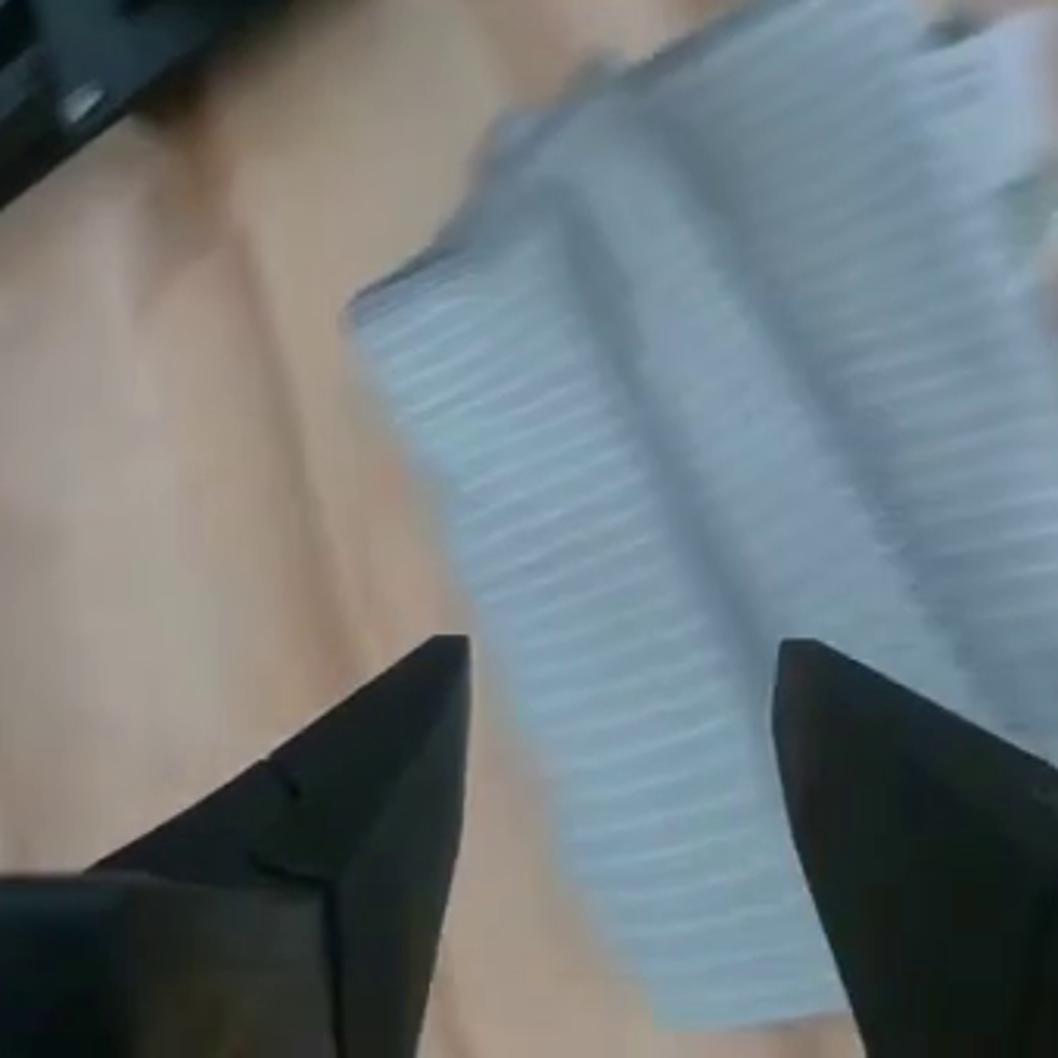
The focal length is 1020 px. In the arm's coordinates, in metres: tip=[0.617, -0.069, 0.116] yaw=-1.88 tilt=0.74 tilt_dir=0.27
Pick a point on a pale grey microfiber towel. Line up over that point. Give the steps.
Pale grey microfiber towel: at (717, 356)
Where the gripper would land: (842, 716)
Offset right in the image ≈ -0.020 m
Offset up in the image ≈ 0.080 m
Image right, in the arm's axes = (cos(yaw), sin(yaw)) = (cos(-1.88), sin(-1.88)) = (-0.304, -0.953)
Image up, in the arm's axes = (-sin(yaw), cos(yaw)) = (0.953, -0.304)
Move = offset right * image right + offset up * image up = -0.020 * (-0.304, -0.953) + 0.080 * (0.953, -0.304) = (0.082, -0.005) m
New position = tip + move = (0.617, -0.069) + (0.082, -0.005) = (0.699, -0.074) m
Distance to move = sqrt(0.082^2 + (-0.005)^2) = 0.082 m
Lined up before the move (within 0.02 m)? 0.082 >= 0.02, so no
